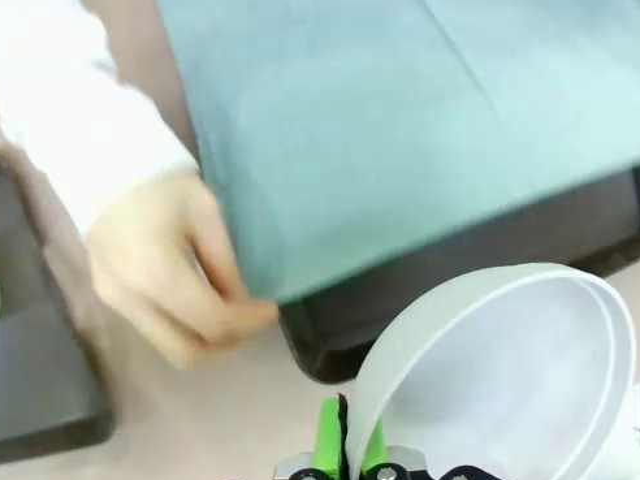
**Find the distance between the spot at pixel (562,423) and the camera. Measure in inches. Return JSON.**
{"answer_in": 6.2}

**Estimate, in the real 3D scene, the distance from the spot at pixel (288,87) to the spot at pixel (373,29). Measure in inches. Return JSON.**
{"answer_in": 3.2}

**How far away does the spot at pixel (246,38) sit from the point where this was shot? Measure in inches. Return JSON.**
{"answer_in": 13.0}

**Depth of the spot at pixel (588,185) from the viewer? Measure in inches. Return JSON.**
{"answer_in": 17.1}

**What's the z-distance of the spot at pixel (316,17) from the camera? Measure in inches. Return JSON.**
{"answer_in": 13.0}

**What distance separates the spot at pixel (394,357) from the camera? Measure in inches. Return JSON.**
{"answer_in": 4.7}

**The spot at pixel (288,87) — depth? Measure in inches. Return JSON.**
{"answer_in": 12.7}

